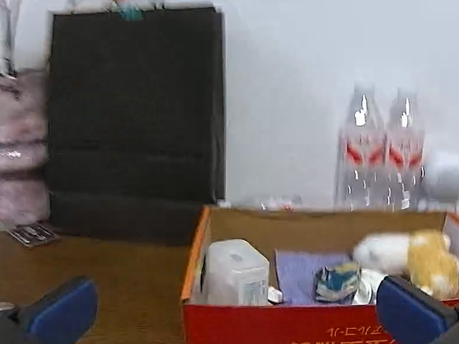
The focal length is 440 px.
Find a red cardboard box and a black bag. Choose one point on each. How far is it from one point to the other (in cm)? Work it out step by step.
Red cardboard box: at (223, 336), depth ≈ 34.0 cm
Black bag: at (138, 88), depth ≈ 56.2 cm
Difference in the image plane ≈ 27.0 cm
Depth difference = 56.2 - 34.0 = 22.2 cm
Total distance = √(difference in the image plane² + depth difference²) = √(27.0² + 22.2²) = 35.0 cm
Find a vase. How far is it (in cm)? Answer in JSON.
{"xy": [10, 104], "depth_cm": 57.4}
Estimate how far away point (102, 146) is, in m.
0.58
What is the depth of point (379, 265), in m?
0.48
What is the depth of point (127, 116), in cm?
57.1
